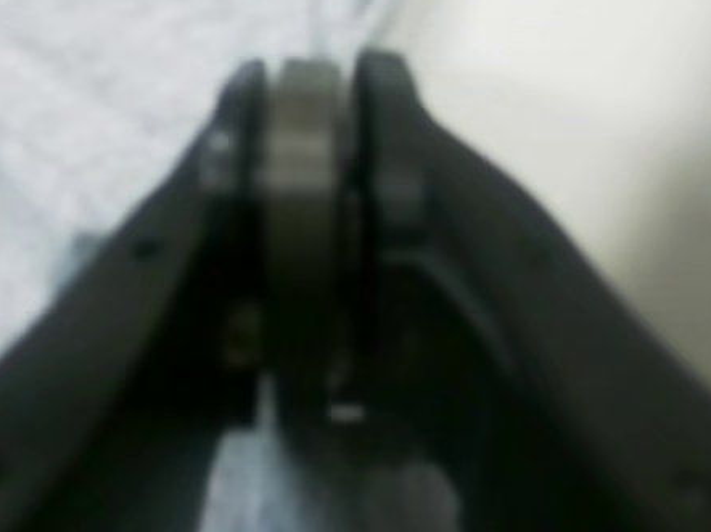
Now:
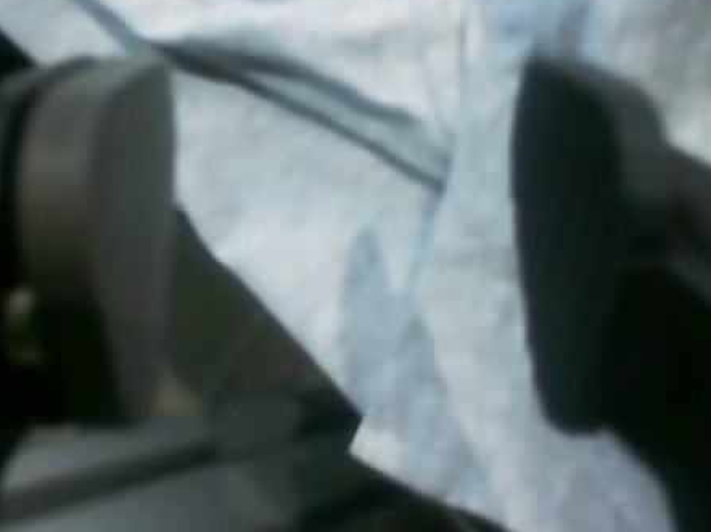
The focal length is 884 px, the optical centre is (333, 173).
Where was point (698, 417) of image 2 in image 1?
on the gripper
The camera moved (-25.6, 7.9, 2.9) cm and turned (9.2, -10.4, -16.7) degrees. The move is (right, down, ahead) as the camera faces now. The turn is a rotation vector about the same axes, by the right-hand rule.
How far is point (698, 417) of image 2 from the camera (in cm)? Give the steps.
In image 1: it moves with the camera, so can't triangulate
Depth ≈ 7.5 cm
